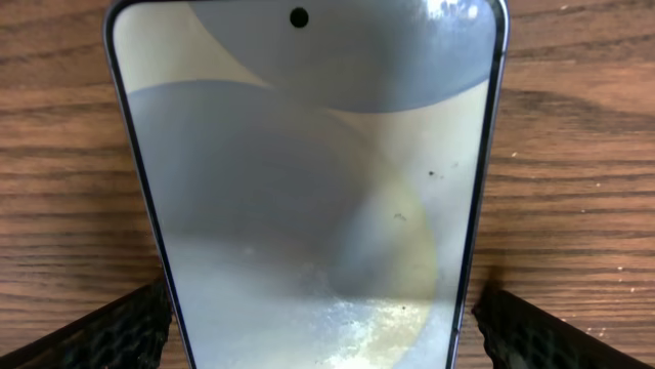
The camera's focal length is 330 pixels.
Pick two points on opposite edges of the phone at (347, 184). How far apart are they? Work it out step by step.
Actual size ≈ 8.4 cm
Opposite edges: (141, 184), (482, 184)
Apparent size = 482 - 141 = 341 px
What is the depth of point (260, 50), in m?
0.07
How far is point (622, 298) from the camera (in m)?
0.10
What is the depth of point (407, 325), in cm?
9.6
